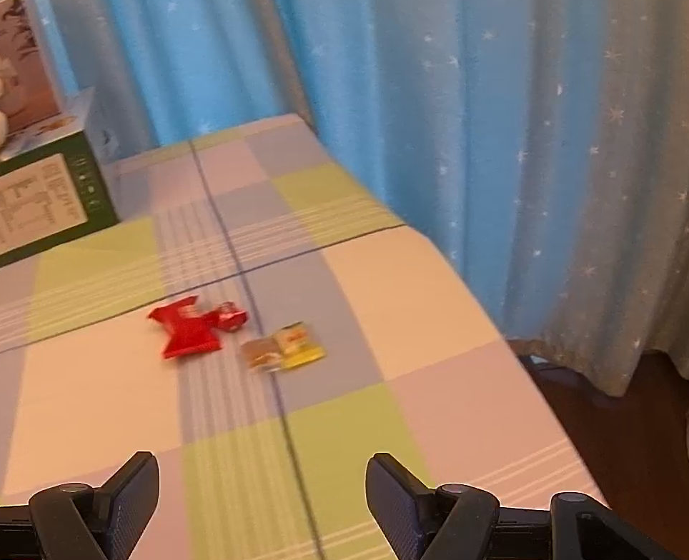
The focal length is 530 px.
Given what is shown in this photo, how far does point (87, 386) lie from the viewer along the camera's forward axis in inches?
15.52

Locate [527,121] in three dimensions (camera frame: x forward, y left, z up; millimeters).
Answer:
(929, -346, 297)

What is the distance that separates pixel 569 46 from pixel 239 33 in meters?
0.56

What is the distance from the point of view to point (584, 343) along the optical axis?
48.16 inches

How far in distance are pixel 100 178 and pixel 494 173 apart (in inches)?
27.76

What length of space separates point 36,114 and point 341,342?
0.52 metres

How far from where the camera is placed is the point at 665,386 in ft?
4.07

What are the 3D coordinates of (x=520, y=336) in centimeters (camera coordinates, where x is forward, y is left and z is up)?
(127.9, -44.0, -13.0)

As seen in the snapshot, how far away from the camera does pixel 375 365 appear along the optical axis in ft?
1.27

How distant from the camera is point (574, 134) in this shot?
931 millimetres

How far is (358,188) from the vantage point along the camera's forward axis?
1.940 feet

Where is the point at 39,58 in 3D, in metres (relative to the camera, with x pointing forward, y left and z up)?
(0.573, 0.380, 0.302)

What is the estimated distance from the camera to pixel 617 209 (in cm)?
99.8

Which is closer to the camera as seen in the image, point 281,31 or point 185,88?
point 281,31

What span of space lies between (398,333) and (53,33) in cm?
70.6

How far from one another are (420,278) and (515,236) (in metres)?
0.71

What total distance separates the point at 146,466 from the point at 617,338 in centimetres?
125.6

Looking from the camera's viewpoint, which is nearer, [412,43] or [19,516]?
[19,516]

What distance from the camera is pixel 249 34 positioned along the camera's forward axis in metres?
0.78

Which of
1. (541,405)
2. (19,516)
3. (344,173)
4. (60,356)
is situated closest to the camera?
(19,516)

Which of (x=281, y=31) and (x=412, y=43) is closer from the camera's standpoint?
(x=281, y=31)

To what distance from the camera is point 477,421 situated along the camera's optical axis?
336 mm

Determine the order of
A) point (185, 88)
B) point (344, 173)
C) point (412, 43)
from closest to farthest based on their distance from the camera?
point (344, 173) → point (412, 43) → point (185, 88)
